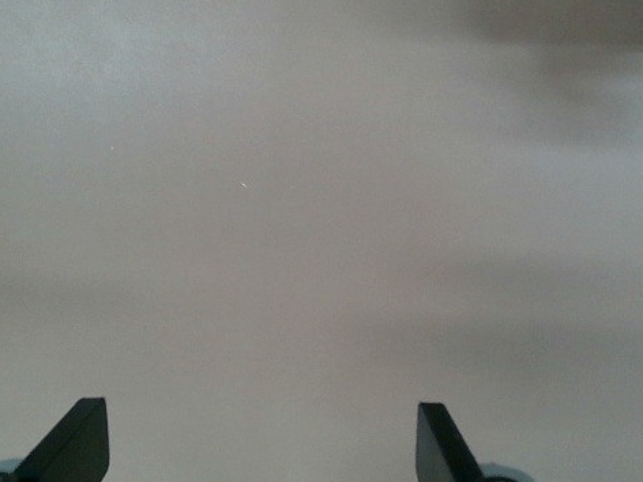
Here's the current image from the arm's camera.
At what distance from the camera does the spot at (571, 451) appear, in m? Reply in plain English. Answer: Measured from the camera, the spot at (571, 451) is 0.647 m away.
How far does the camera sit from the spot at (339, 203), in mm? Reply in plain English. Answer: The spot at (339, 203) sits 582 mm from the camera.
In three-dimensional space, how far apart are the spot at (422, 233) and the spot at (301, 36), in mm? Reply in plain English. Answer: The spot at (422, 233) and the spot at (301, 36) sit about 249 mm from each other.
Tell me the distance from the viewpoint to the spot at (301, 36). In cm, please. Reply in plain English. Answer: The distance from the camera to the spot at (301, 36) is 54.4 cm.
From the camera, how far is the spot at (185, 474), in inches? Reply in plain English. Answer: The spot at (185, 474) has a depth from the camera of 25.7 in.
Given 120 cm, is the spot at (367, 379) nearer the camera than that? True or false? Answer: True.
